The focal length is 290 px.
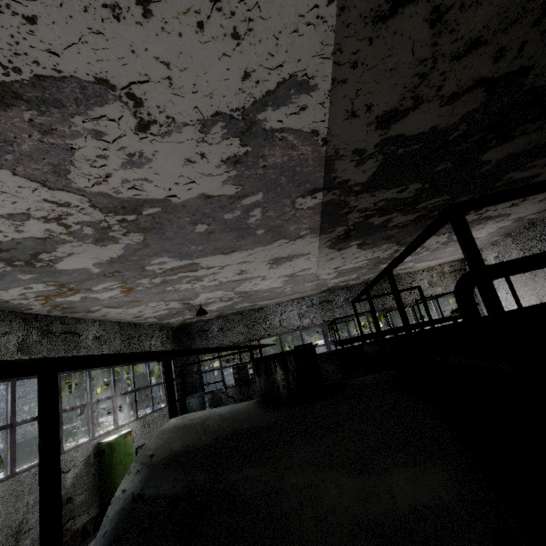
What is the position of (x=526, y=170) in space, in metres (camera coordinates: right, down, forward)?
(5.95, -2.40, 6.67)

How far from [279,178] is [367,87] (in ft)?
5.99

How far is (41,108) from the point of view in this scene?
277 centimetres

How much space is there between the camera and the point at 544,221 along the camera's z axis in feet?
36.3

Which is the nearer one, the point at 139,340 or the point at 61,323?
the point at 61,323

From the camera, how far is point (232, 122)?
135 inches

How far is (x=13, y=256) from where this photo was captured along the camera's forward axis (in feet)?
17.5

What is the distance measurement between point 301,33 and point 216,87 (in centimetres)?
94

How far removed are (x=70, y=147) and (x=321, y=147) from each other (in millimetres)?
3193

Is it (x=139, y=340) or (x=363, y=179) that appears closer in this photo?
(x=363, y=179)

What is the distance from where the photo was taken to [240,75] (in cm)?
289

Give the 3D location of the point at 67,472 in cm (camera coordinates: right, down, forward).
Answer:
(-623, 604, 860)

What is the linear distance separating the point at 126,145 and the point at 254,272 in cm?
669

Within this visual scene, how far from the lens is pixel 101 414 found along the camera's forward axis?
4746cm

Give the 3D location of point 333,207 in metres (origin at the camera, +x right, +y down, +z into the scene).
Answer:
(1.34, -1.44, 6.32)

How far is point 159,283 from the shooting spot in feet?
28.8

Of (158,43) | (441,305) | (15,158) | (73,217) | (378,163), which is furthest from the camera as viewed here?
(441,305)

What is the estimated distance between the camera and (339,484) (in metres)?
1.81

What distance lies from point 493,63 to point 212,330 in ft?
55.9

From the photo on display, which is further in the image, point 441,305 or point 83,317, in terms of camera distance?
point 441,305

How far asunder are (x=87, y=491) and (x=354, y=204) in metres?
11.9

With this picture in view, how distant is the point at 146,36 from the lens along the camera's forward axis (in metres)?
2.39

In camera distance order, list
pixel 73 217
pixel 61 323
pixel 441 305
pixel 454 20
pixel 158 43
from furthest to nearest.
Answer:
pixel 441 305 > pixel 61 323 > pixel 73 217 > pixel 454 20 > pixel 158 43
